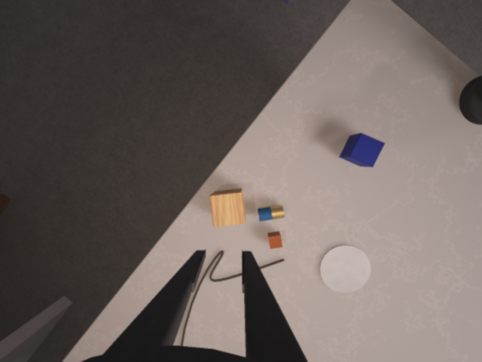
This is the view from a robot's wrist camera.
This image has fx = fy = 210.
**Question:** What lateral and vertical jog brings the TCP onto the line toward the coaster located at (x=345, y=268) (m)?
**Answer:** right: 0.226 m, then down: 0.163 m

**Question:** What's the move from fingertips to the cube located at (x=361, y=150), per gripper axis (m)?
**Answer:** right: 0.223 m, then up: 0.075 m, then forward: 0.233 m

**Question:** Say whether the arm needs to shift left or right to align with the cube located at (x=275, y=240).
**Answer:** right

